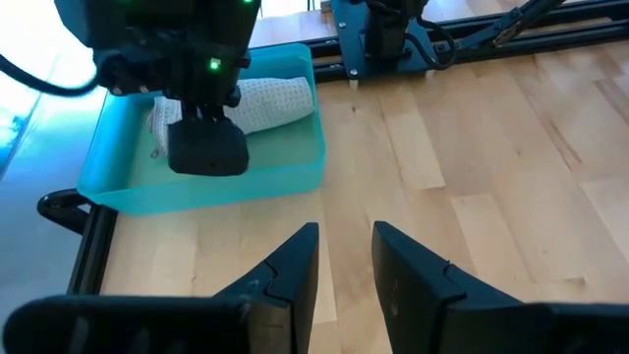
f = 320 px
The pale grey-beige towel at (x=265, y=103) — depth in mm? 370 mm
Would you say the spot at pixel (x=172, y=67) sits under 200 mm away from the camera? no
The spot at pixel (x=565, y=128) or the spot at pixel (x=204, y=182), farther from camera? the spot at pixel (x=565, y=128)
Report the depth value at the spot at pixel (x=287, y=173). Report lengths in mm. 322 mm
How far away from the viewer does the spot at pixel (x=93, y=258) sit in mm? 326 mm
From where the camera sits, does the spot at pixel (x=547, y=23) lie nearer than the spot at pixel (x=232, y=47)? no
